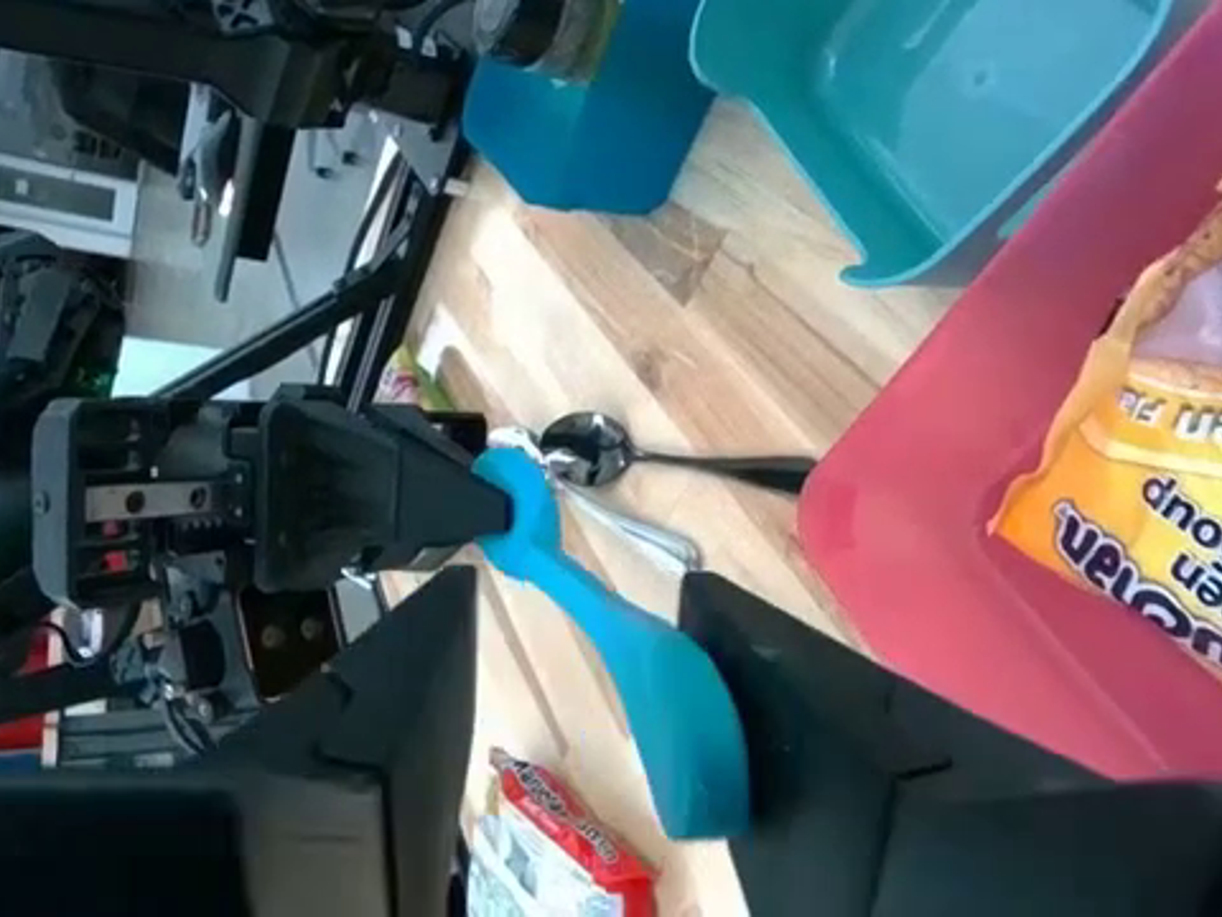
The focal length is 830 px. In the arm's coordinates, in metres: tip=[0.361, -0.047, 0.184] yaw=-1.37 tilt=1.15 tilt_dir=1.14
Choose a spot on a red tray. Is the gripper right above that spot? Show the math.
Red tray: at (1032, 650)
Where the gripper would land: (1170, 619)
Offset right in the picture ~ -0.047 m
Offset up in the picture ~ -0.007 m
Picture right, in the arm's axes = (cos(yaw), sin(yaw)) = (cos(-1.37), sin(-1.37)) = (0.199, -0.980)
Picture up, in the arm's axes = (-sin(yaw), cos(yaw)) = (0.980, 0.199)
Move = offset right * picture right + offset up * picture up = -0.047 * (0.199, -0.980) + (-0.007) * (0.980, 0.199) = (-0.016, 0.045) m
Target = tip + move = (0.361, -0.047) + (-0.016, 0.045) = (0.345, -0.002) m
Length of the move = sqrt((-0.016)**2 + 0.045**2) = 0.048 m
Lined up (within 0.02 m)? 0.048 >= 0.02, so no
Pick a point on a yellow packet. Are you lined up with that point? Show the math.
Yellow packet: at (1162, 508)
Where the gripper would land: (1170, 619)
Offset right in the picture ~ 0.003 m
Offset up in the picture ~ 0.025 m
Picture right, in the arm's axes = (cos(yaw), sin(yaw)) = (cos(-1.37), sin(-1.37)) = (0.199, -0.980)
Picture up, in the arm's axes = (-sin(yaw), cos(yaw)) = (0.980, 0.199)
Move = offset right * picture right + offset up * picture up = 0.003 * (0.199, -0.980) + 0.025 * (0.980, 0.199) = (0.025, 0.002) m
Target = tip + move = (0.361, -0.047) + (0.025, 0.002) = (0.386, -0.045) m
Length of the move = sqrt(0.025**2 + 0.002**2) = 0.025 m
Lined up (within 0.02 m)? 0.025 >= 0.02, so no
